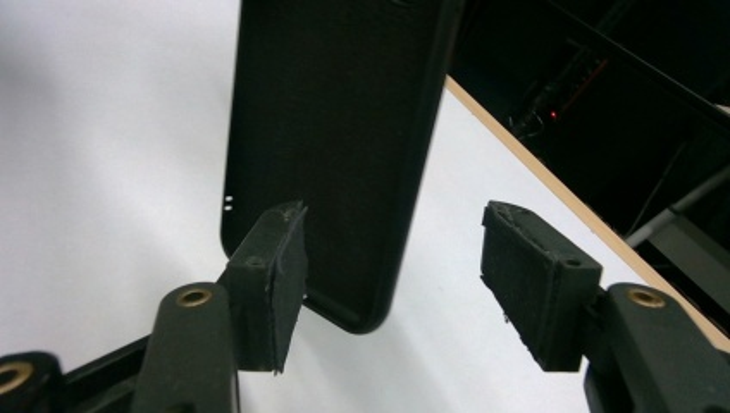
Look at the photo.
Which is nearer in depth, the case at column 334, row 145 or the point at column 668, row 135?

the case at column 334, row 145

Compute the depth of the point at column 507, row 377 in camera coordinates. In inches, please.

8.3 inches

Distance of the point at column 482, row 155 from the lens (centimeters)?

40.4 centimeters

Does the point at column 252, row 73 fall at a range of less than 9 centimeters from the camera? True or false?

false

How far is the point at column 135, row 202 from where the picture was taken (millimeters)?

194 millimeters

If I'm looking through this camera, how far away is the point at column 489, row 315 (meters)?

0.239 meters

